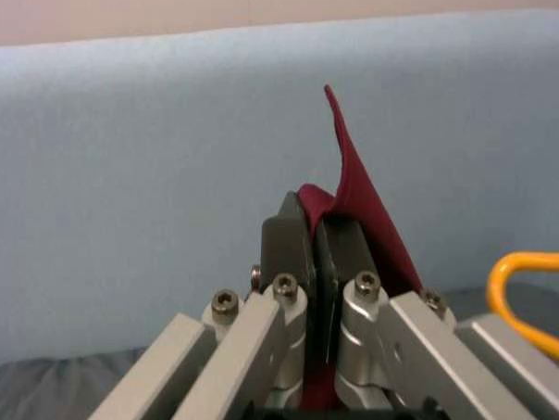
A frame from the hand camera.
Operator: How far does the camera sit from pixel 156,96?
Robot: 42.6 centimeters
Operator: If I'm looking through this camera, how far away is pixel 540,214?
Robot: 56.4 centimeters
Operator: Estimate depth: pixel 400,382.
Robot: 7.8 centimeters
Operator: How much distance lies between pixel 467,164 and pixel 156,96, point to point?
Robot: 51.0 centimeters
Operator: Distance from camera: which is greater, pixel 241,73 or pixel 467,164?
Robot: pixel 467,164
